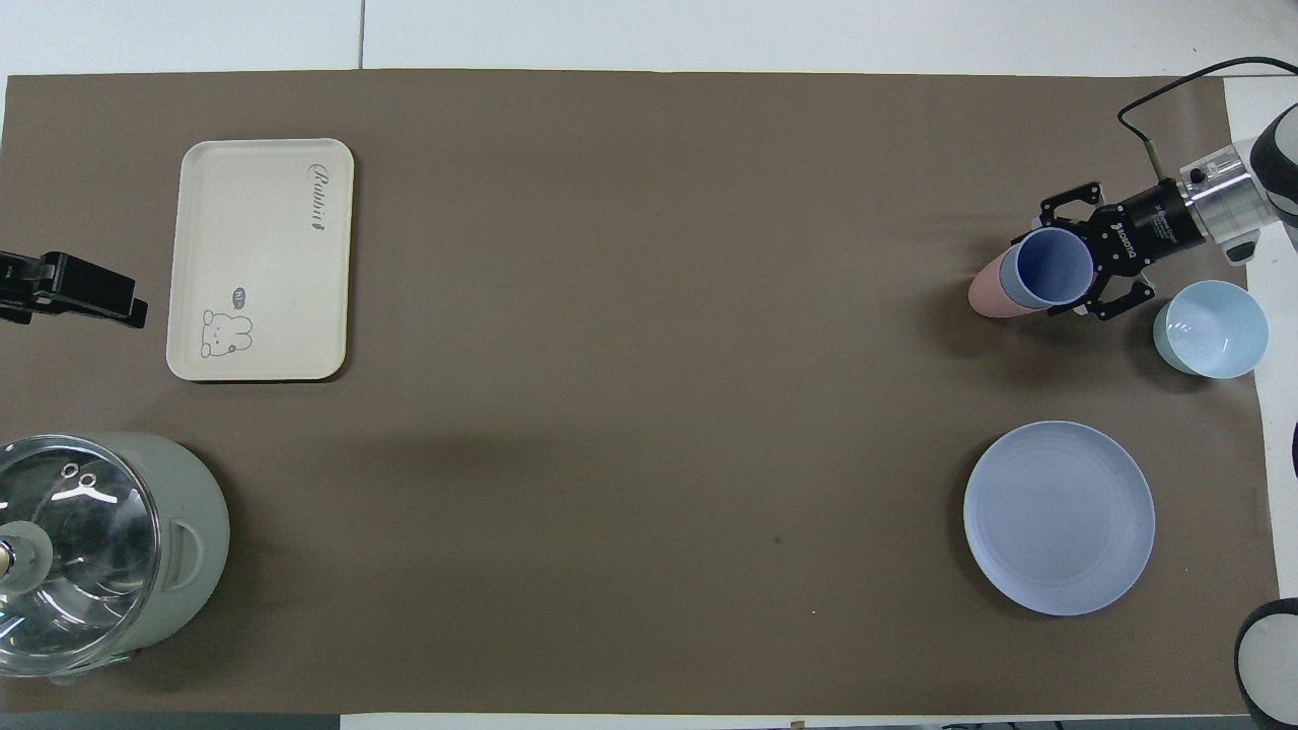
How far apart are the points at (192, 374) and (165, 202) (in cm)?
22.9
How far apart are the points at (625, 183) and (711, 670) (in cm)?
60.5
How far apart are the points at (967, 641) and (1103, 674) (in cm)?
16.4
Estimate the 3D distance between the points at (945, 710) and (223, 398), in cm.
94.0
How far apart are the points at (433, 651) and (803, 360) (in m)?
0.564
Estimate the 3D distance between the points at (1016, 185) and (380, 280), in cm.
81.5
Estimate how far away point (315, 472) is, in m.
0.838
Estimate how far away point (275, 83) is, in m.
0.901
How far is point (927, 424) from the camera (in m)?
0.850
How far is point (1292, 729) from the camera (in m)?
0.439
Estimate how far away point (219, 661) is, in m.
0.814
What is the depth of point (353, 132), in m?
0.888
